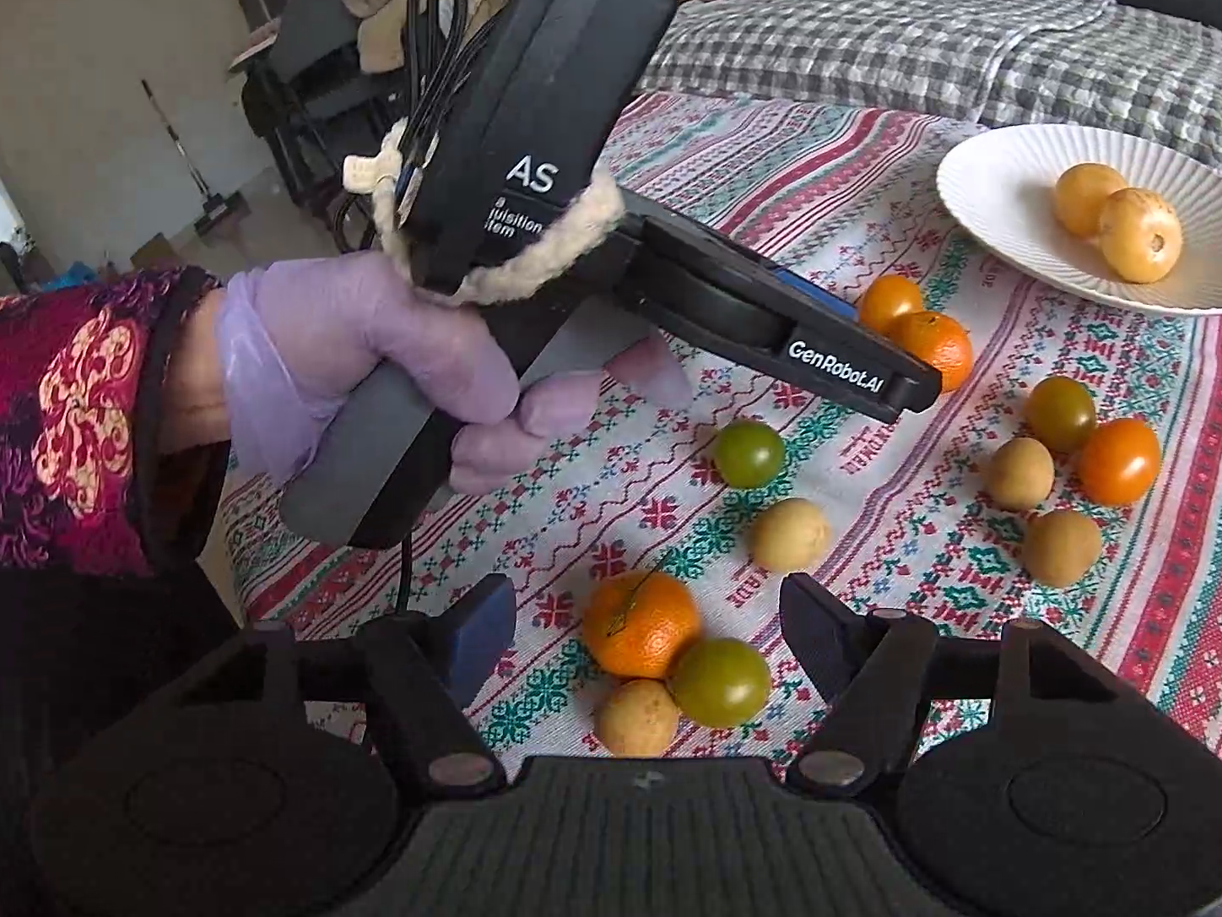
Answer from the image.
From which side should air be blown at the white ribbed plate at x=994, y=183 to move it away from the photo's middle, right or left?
Left.

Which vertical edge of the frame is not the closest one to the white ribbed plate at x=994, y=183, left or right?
Left.

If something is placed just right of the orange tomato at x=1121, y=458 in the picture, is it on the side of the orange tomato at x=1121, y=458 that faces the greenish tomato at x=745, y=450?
No.

